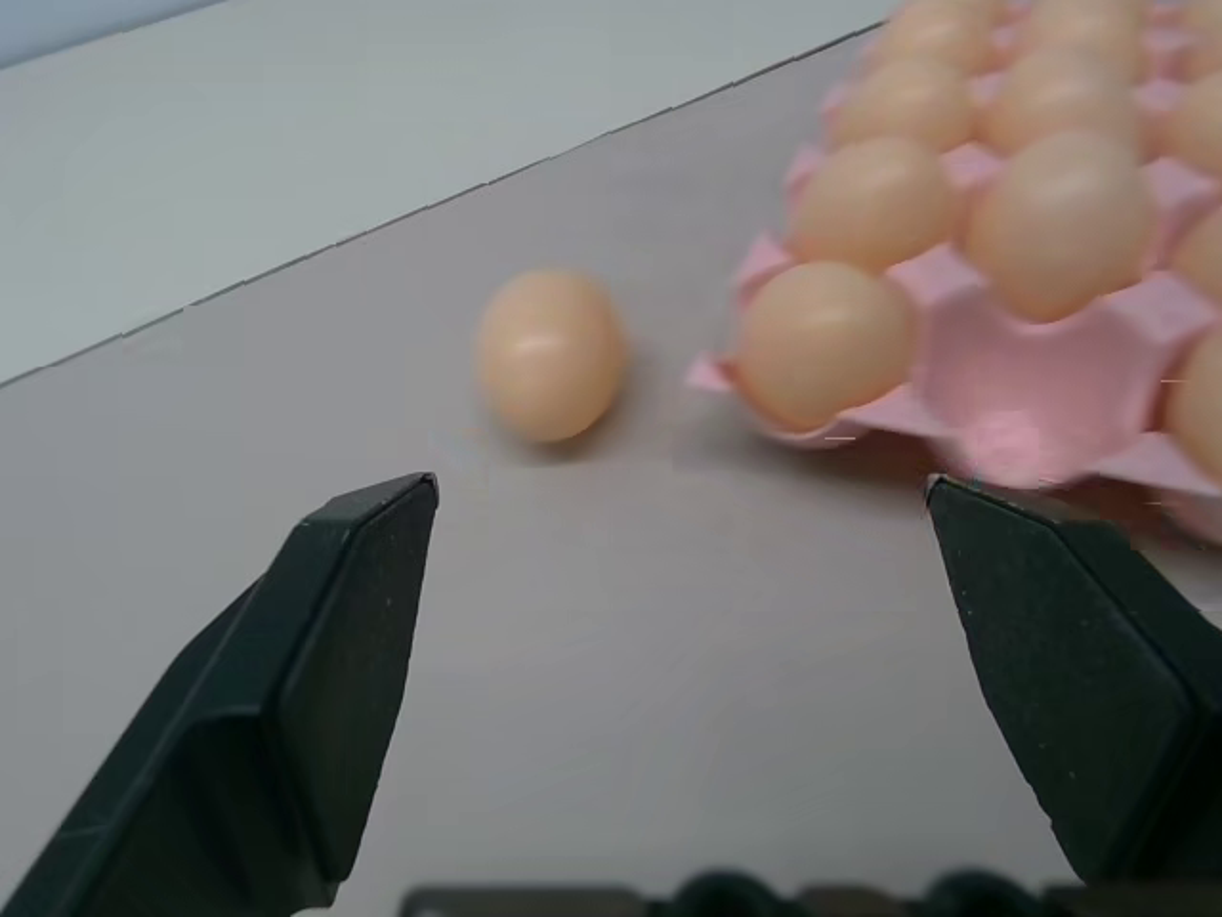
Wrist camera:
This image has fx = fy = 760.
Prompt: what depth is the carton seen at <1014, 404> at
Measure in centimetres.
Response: Around 16.2 centimetres

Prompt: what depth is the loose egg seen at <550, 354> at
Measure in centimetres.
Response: Around 17.3 centimetres

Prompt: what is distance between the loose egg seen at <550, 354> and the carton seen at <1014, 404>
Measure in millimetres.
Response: Around 103 millimetres

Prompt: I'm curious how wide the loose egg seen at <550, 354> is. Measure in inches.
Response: Around 1.4 inches

